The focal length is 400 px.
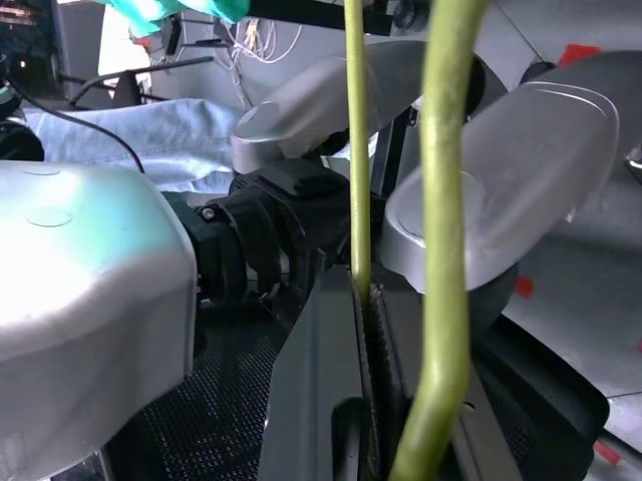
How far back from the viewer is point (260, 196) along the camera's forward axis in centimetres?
24.7

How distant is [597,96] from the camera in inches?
10.60

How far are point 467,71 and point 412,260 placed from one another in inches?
7.71

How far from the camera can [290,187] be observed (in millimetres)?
247

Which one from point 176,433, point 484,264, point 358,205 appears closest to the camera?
point 358,205

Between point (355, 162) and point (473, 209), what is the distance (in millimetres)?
166

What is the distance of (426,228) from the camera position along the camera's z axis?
5.7cm

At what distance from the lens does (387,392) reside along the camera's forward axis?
6.6cm

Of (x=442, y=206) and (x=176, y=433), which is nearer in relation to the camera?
(x=442, y=206)

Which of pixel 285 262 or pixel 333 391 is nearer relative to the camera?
pixel 333 391

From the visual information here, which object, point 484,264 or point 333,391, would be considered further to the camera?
point 484,264

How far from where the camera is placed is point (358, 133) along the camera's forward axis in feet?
0.28

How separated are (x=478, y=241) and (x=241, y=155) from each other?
0.23 meters

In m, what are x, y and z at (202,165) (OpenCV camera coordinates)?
(-0.258, -0.167, 0.883)

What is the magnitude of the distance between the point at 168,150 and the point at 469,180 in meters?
0.76

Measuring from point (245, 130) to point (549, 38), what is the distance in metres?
0.64

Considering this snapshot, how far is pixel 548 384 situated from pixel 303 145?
39.0cm

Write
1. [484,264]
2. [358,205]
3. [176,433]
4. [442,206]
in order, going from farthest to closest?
[176,433]
[484,264]
[358,205]
[442,206]

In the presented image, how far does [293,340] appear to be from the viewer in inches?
2.89

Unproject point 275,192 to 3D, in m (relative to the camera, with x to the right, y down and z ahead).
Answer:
(-0.027, -0.030, 0.250)

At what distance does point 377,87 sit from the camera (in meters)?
0.41

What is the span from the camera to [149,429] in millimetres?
346

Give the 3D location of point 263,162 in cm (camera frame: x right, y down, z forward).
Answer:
(-4.9, -7.1, 36.0)
